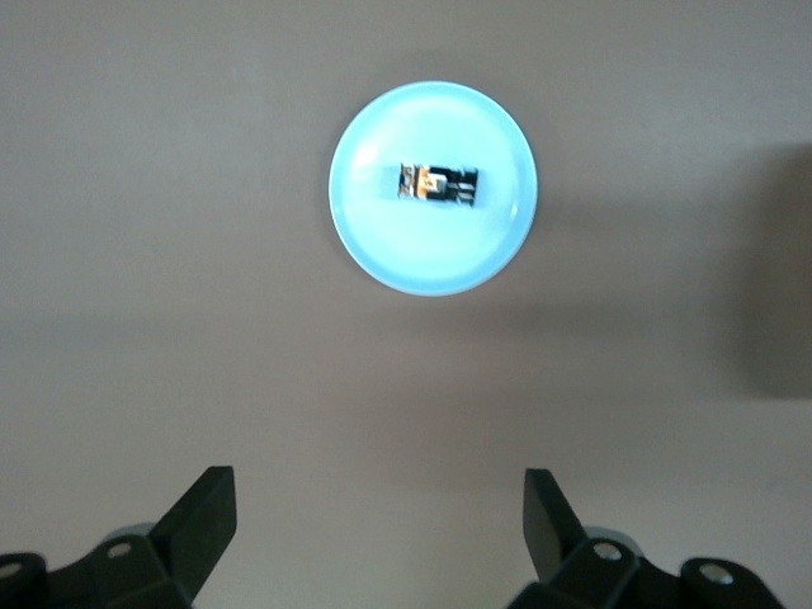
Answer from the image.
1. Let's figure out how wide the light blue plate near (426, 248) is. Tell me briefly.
The light blue plate near (426, 248) is roughly 0.187 metres across.
